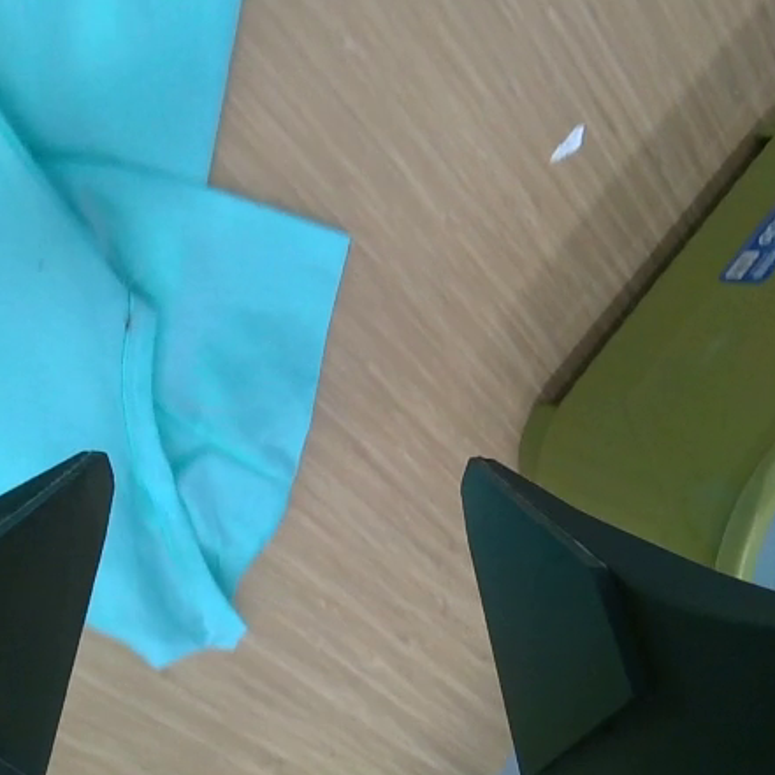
For the olive-green bin at (680, 438) to come late in a sideways sweep across the picture, which side should the sweep start on, right or left?
Left.

From the point of view of a person staring straight into this camera, is the olive-green bin at (680, 438) toward their right or left?
Left.

